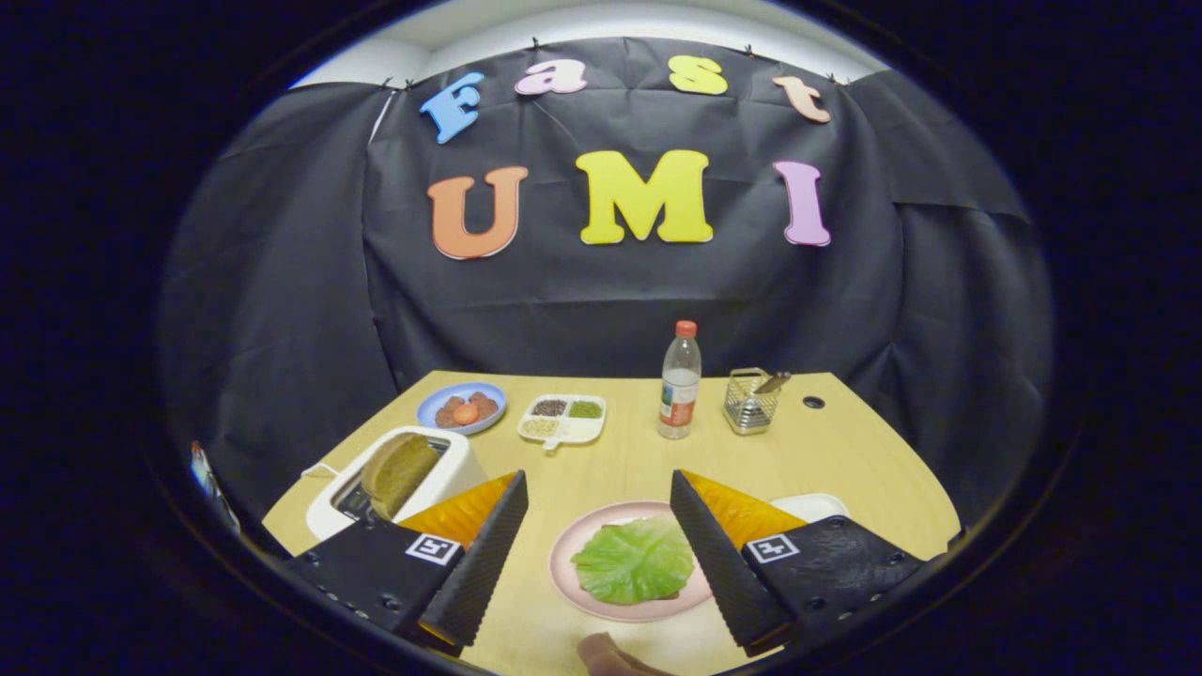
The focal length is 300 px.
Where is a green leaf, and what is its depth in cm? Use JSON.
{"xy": [632, 560], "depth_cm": 24.3}
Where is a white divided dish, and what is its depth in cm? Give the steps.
Position in the image: (562, 418)
Endpoints: (518, 422), (604, 422)
Size in pixels = 604 - 518 = 86 px
Physical size: about 16.6 cm
Depth = focal length * physical size / size in pixels = 300 * 16.6 / 86 = 57.9 cm
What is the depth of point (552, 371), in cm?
89.4
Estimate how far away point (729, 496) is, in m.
0.11
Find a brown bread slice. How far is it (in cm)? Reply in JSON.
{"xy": [398, 469], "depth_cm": 19.1}
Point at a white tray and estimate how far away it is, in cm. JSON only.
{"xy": [812, 505], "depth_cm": 29.4}
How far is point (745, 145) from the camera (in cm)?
61.8
